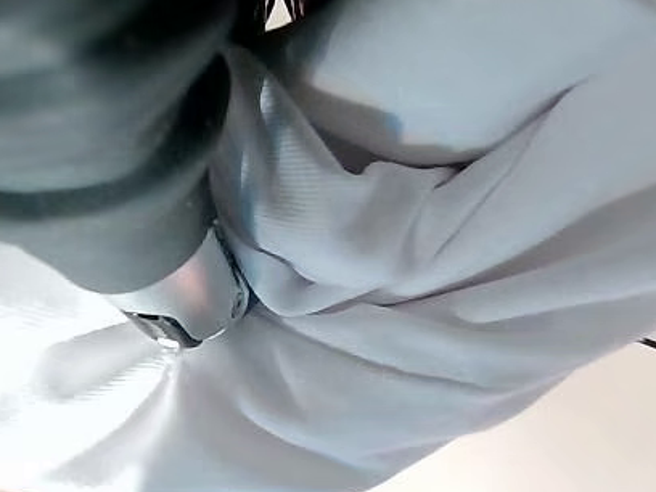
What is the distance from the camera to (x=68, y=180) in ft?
0.223

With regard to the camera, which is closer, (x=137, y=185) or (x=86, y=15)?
(x=86, y=15)

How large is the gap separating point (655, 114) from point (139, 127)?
0.297ft

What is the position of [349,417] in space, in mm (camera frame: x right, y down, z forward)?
(5, 39, 115)

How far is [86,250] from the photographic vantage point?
7.7 centimetres

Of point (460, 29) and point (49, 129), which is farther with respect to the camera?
point (460, 29)

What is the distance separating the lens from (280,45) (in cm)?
9.4

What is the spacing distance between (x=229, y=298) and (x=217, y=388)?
29mm

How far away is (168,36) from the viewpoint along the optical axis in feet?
0.197

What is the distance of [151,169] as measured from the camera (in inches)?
2.85

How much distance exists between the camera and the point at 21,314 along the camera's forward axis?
0.098 metres

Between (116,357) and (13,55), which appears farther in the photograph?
(116,357)

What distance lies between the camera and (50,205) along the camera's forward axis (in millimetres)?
70

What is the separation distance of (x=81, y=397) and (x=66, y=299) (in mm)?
27

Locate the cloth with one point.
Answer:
(489, 190)

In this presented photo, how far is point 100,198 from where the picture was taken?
7.1 centimetres

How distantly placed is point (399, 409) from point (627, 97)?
7.4cm

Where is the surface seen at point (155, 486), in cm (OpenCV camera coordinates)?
(-4.1, 5.8, 11.5)
